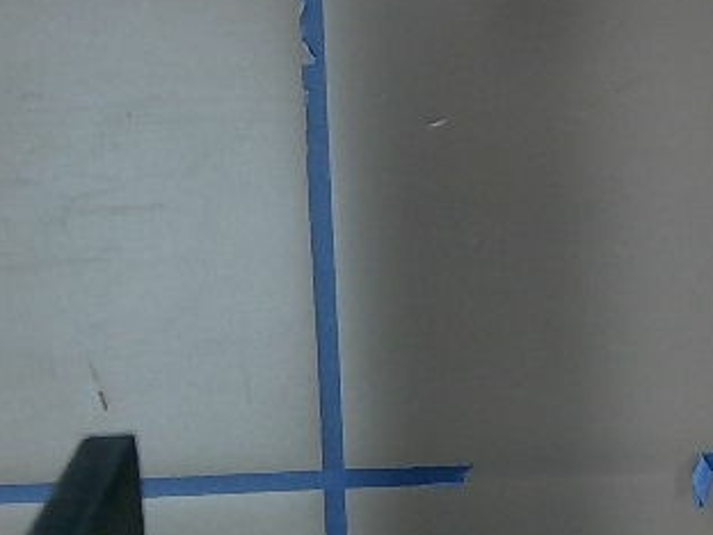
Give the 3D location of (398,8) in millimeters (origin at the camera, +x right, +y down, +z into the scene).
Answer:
(17, -106, 429)

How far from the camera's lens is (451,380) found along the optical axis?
48.2 cm

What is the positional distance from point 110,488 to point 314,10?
32.7 cm

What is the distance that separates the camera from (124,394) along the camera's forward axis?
483 millimetres

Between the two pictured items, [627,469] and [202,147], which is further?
[627,469]

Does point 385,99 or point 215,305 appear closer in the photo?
point 385,99

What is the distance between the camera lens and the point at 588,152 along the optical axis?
448 millimetres

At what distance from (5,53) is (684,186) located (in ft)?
0.95

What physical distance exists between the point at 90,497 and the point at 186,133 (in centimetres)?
33.2

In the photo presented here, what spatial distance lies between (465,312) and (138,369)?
0.481ft

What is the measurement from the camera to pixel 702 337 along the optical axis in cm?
47.5

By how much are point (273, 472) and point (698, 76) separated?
256mm

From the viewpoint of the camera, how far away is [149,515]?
50.3 centimetres

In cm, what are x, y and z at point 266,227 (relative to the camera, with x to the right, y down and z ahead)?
(-3.9, -1.7, 45.8)

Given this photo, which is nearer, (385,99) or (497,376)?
(385,99)

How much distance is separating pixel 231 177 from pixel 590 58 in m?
0.16

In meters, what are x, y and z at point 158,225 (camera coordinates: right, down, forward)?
(-0.084, -0.018, 0.458)

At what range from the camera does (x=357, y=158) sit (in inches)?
17.68

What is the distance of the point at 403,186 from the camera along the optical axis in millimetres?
453

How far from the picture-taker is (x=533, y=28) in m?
0.43

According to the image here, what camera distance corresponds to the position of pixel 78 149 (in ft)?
1.47
